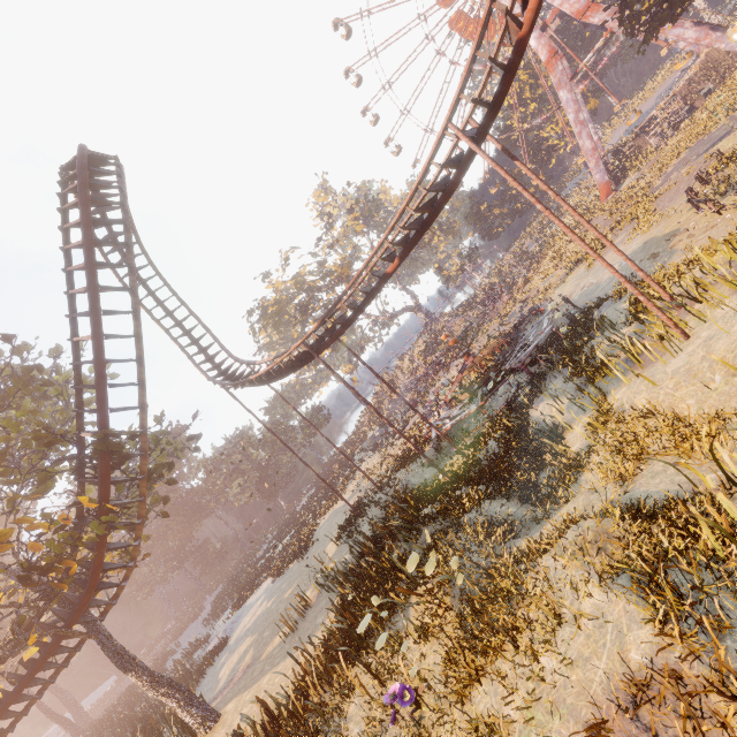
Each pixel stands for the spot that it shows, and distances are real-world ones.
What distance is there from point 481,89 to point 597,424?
10.9 meters

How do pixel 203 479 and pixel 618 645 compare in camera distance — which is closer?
pixel 618 645

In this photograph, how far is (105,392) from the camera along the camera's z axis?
13180 mm

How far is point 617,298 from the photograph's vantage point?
59.0ft

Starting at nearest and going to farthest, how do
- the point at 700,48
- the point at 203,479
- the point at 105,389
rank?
the point at 105,389 → the point at 700,48 → the point at 203,479

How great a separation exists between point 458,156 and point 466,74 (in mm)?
2728

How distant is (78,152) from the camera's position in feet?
48.4

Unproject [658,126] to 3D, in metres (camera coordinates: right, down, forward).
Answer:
(30.68, -25.68, 39.03)

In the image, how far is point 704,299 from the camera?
1108cm

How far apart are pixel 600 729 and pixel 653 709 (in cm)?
67

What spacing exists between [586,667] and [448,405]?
18.1 m

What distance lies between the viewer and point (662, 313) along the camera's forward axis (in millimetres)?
10680

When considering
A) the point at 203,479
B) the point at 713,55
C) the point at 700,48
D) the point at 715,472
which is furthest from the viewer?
the point at 203,479

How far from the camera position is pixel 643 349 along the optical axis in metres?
11.7

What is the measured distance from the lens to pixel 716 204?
1672cm

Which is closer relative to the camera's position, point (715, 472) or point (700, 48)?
point (715, 472)

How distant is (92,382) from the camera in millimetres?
18156

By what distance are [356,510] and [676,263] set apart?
2010cm

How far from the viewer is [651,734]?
158 inches

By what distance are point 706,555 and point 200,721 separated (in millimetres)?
18866

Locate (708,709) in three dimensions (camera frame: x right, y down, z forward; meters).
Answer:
(3.29, 3.30, 3.56)

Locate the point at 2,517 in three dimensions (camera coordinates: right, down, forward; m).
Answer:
(-50.69, 20.68, 51.09)

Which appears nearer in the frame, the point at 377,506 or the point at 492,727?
the point at 492,727
